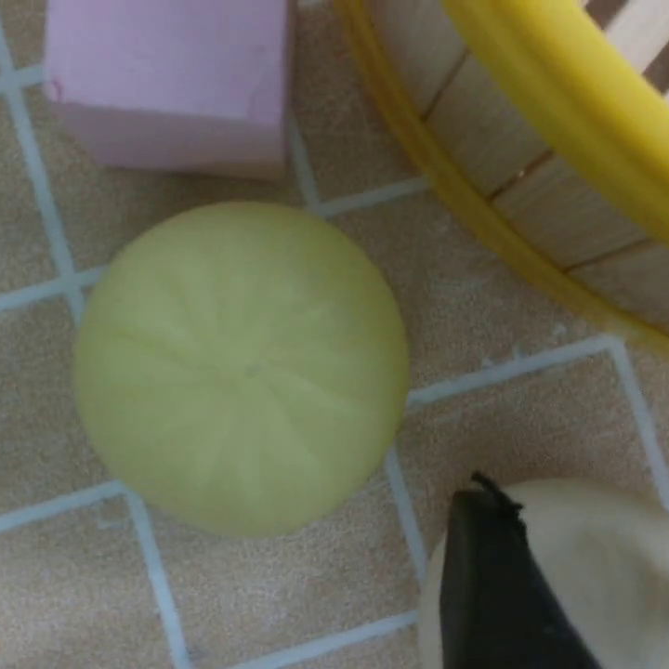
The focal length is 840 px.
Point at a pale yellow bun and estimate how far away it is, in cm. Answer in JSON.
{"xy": [242, 367], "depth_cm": 12.5}
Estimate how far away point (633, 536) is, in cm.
14.1
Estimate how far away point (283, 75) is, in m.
0.128
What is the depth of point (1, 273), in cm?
16.0
